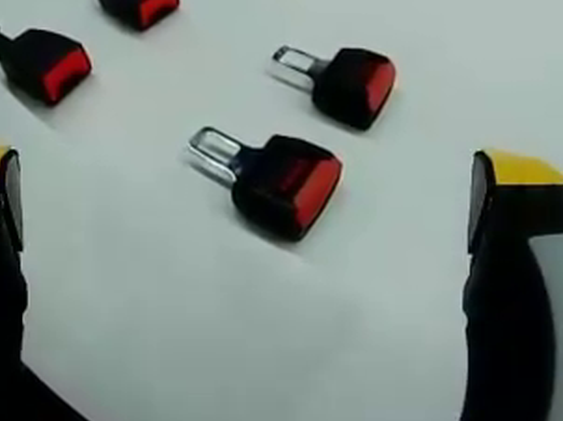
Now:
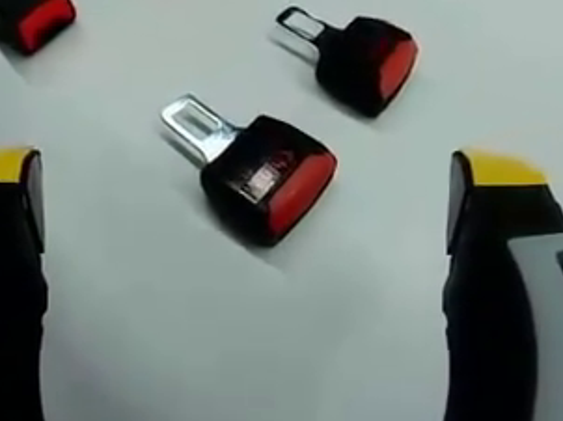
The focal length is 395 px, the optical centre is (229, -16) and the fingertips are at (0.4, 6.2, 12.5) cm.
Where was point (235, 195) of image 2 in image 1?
[263, 200]
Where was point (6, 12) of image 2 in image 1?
[25, 68]
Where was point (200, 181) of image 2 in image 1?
[230, 197]
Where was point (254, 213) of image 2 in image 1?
[282, 212]
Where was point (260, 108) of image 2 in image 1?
[271, 130]
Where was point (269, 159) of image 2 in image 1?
[288, 167]
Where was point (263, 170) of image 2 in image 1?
[285, 177]
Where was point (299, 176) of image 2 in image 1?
[314, 179]
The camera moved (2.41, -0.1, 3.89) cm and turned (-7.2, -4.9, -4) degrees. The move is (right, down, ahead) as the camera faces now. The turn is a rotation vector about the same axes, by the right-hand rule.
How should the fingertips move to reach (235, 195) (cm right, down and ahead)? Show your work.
Same point in image 1: (263, 200)
Lens distortion: too large to triangulate
Depth ≈ 14.8 cm
Right of the camera ≈ 0.3 cm
Down from the camera ≈ 8.8 cm
From the fingertips = (right, down, depth) - fingertips = (0.3, 8.8, 14.8) - (0.4, 6.2, 12.5) = (-0.1, 2.6, 2.3) cm
Would closing now pinch that exact spot? no
